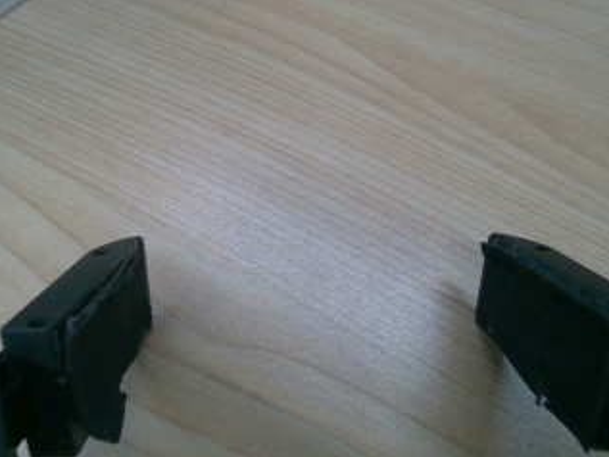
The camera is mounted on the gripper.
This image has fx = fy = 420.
1. depth from camera for the surface at (x=206, y=123)
Use millimetres. Just the number.
130
2. Judge whether the surface at (x=394, y=214) lies more than 300 mm away from the camera.
No
3. Depth check: is the surface at (x=210, y=98) in front of the surface at (x=552, y=283) from the camera's point of view?
No
4. Along the viewing direction, how far away is the surface at (x=22, y=62)? Use millimetres. Just the number.
139
5. What is the distance between the camera and the surface at (x=387, y=306)? Use millimetres. Just the number.
105
6. What is the depth value of the surface at (x=458, y=52)? Use millimetres. Just the number.
152
7. Distance of the surface at (x=552, y=283) relative to the surface at (x=394, y=214)? Use millimetres. Just the number.
51
8. How far is the surface at (x=458, y=52) away from the surface at (x=206, y=123)? Use millimetres. Just the number.
93
